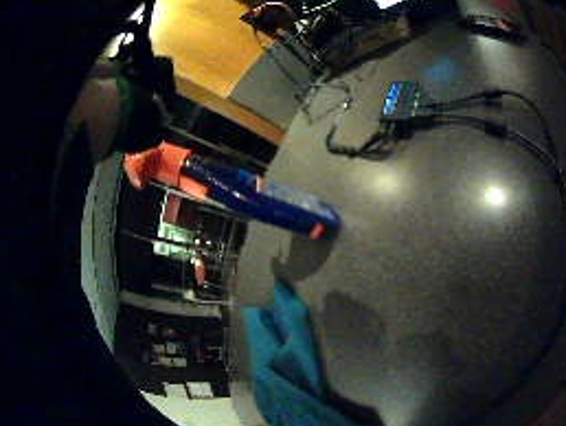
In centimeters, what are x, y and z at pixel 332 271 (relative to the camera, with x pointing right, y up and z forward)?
(5.6, -7.0, 20.1)

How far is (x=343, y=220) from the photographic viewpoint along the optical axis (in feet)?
0.683

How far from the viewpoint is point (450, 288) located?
86mm

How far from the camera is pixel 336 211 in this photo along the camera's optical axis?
222 millimetres

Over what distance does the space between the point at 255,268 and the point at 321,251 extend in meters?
0.210

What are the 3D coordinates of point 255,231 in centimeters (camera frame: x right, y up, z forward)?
(-6.8, -4.5, 44.3)

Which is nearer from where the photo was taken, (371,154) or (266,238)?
(371,154)

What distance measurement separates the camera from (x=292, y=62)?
42.3 cm

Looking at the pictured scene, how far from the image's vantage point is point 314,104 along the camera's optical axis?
1.298 ft

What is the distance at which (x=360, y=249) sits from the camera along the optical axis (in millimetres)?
175

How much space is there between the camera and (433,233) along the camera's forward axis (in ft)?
0.365

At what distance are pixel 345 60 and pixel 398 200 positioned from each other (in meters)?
0.410

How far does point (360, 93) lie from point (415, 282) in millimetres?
315

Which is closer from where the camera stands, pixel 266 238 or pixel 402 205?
pixel 402 205

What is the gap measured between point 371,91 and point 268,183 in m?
0.244

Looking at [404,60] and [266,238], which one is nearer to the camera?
[404,60]

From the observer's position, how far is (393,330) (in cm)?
11.6

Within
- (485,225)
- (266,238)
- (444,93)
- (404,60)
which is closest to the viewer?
(485,225)

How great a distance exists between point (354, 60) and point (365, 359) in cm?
57.0

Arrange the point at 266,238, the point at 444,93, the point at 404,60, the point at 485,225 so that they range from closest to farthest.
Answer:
1. the point at 485,225
2. the point at 444,93
3. the point at 404,60
4. the point at 266,238

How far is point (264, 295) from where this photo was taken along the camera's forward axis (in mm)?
328

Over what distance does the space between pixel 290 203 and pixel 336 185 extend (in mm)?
97

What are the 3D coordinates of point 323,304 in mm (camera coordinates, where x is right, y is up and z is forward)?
(43, -112, 198)
